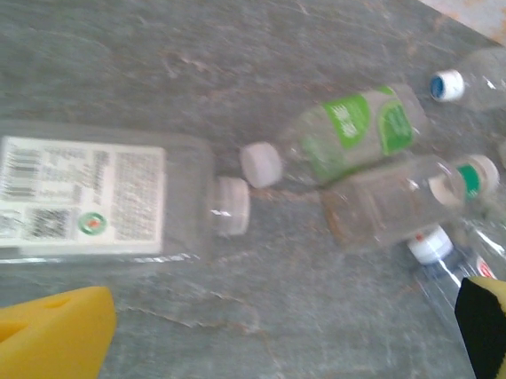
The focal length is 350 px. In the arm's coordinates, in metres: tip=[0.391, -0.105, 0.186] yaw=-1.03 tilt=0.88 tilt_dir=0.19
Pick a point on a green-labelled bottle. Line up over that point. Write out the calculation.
Green-labelled bottle: at (346, 135)
Spot straight below the gripper: (193, 296)
Offset right in the picture ~ 0.096 m
Offset up in the picture ~ 0.114 m
Picture right, in the arm's axes = (cos(yaw), sin(yaw)) = (cos(-1.03), sin(-1.03)) = (0.515, -0.857)
Picture up, in the arm's axes = (-sin(yaw), cos(yaw)) = (0.857, 0.515)
Move = offset right * picture right + offset up * picture up = 0.096 * (0.515, -0.857) + 0.114 * (0.857, 0.515) = (0.147, -0.024) m
Target = tip + move = (0.391, -0.105) + (0.147, -0.024) = (0.538, -0.129) m
Distance to move = sqrt(0.147**2 + (-0.024)**2) = 0.149 m
Lined up to begin with (within 0.02 m)? 0.149 >= 0.02, so no
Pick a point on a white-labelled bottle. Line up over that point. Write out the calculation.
White-labelled bottle: at (89, 193)
Spot straight below the gripper: (193, 296)
Offset right in the picture ~ -0.070 m
Offset up in the picture ~ 0.055 m
Picture right, in the arm's axes = (cos(yaw), sin(yaw)) = (cos(-1.03), sin(-1.03)) = (0.515, -0.857)
Picture up, in the arm's axes = (-sin(yaw), cos(yaw)) = (0.857, 0.515)
Move = offset right * picture right + offset up * picture up = -0.070 * (0.515, -0.857) + 0.055 * (0.857, 0.515) = (0.011, 0.088) m
Target = tip + move = (0.391, -0.105) + (0.011, 0.088) = (0.402, -0.017) m
Distance to move = sqrt(0.011**2 + 0.088**2) = 0.089 m
Lined up to begin with (within 0.02 m)? 0.089 >= 0.02, so no
